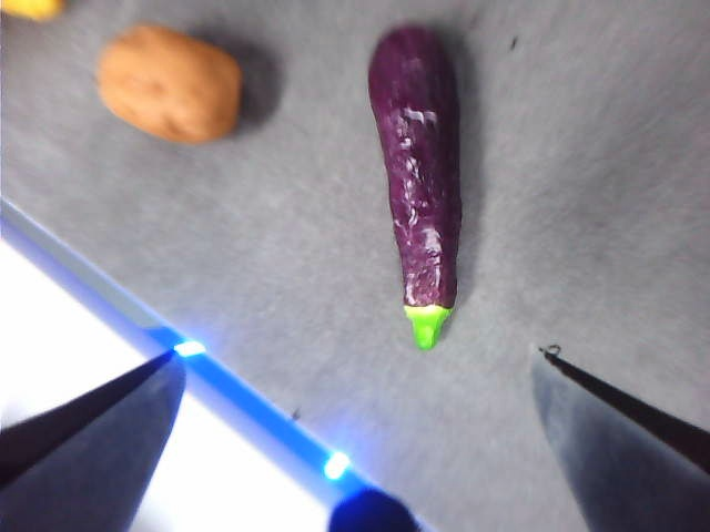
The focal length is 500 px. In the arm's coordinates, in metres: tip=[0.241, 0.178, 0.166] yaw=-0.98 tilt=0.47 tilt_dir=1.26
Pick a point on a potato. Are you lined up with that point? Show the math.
Potato: pixel (171, 83)
Going straight down, the gripper lands at: (437, 312)
Error right in the picture: about -0.139 m
Error up in the picture: about 0.120 m
Picture right, in the arm's axes = (cos(yaw), sin(yaw)) = (cos(-0.98), sin(-0.98)) = (0.557, -0.830)
Picture up, in the arm's axes = (-sin(yaw), cos(yaw)) = (0.830, 0.557)
Move = error right * picture right + error up * picture up = -0.139 * (0.557, -0.830) + 0.120 * (0.830, 0.557) = (0.022, 0.182) m
New position = tip + move = (0.241, 0.178) + (0.022, 0.182) = (0.263, 0.360) m
Length of the move = sqrt(0.022^2 + 0.182^2) = 0.183 m
Lined up (within 0.02 m)? 0.183 >= 0.02, so no
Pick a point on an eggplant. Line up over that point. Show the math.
Eggplant: pixel (413, 78)
Going straight down, the gripper lands at: (437, 312)
Error right in the picture: about -0.010 m
Error up in the picture: about 0.115 m
Picture right, in the arm's axes = (cos(yaw), sin(yaw)) = (cos(-0.98), sin(-0.98)) = (0.557, -0.830)
Picture up, in the arm's axes = (-sin(yaw), cos(yaw)) = (0.830, 0.557)
Move = error right * picture right + error up * picture up = -0.010 * (0.557, -0.830) + 0.115 * (0.830, 0.557) = (0.090, 0.072) m
New position = tip + move = (0.241, 0.178) + (0.090, 0.072) = (0.331, 0.250) m
Length of the move = sqrt(0.090^2 + 0.072^2) = 0.115 m
Lined up already (within 0.02 m)? 0.115 >= 0.02, so no
